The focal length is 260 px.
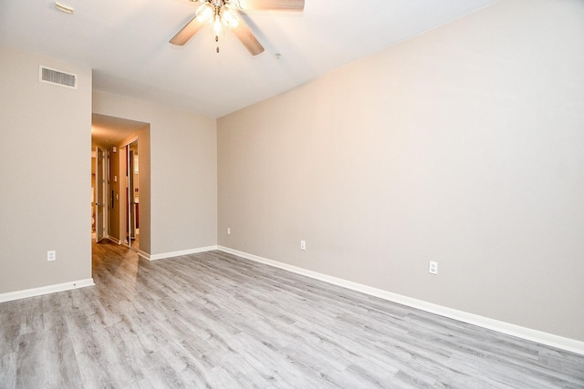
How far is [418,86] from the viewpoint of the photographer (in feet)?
8.59

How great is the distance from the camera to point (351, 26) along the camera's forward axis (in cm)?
246

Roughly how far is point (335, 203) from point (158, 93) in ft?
10.5

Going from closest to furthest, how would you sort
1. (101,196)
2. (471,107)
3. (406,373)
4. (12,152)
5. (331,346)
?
(406,373)
(331,346)
(471,107)
(12,152)
(101,196)

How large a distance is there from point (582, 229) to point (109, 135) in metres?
6.93

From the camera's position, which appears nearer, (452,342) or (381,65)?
(452,342)

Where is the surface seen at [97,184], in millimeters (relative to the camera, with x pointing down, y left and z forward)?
(-262, 5078, 6828)

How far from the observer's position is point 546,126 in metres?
1.98

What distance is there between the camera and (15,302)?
270cm

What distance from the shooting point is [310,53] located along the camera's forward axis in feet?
9.60

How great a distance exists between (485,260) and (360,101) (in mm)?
2033

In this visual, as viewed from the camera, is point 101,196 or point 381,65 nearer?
point 381,65

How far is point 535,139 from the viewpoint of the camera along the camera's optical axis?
2.02m

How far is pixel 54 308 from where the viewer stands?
2.58 m

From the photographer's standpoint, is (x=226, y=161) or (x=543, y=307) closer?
(x=543, y=307)

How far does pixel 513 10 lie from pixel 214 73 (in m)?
3.05

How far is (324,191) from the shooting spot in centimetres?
347

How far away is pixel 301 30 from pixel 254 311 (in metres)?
2.76

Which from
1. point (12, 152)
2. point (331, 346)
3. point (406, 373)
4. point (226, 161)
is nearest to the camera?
point (406, 373)

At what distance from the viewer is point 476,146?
227 cm

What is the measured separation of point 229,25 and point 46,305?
3.21 m

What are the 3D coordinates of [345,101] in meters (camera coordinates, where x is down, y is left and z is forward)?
(-1.14, -0.66, 3.22)

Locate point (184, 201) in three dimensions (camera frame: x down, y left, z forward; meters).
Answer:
(0.14, 2.03, 4.96)
